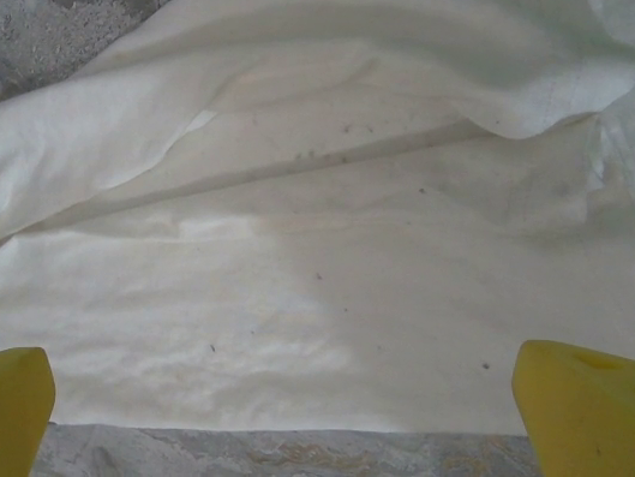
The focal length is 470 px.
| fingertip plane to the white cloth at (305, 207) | 11.3 cm. |
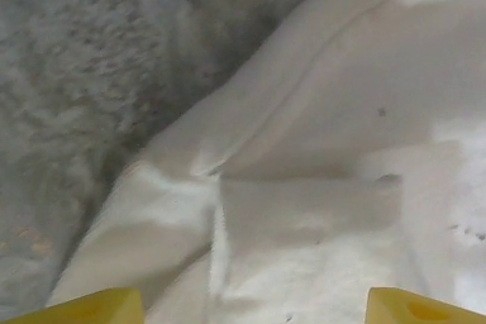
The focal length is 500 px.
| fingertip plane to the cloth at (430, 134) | 3.6 cm. |
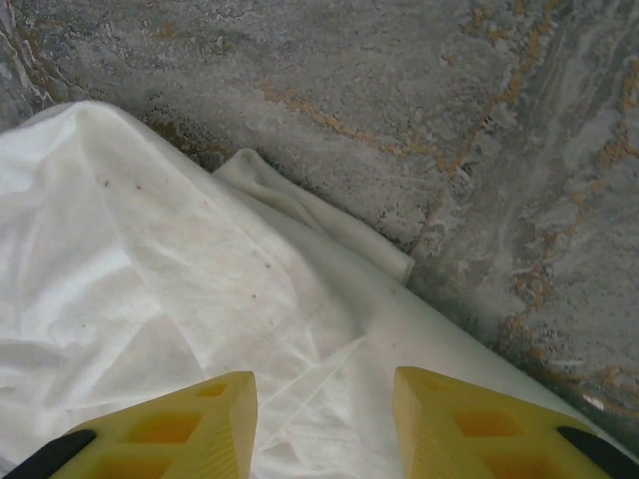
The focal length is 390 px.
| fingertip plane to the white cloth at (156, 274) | 6.3 cm. |
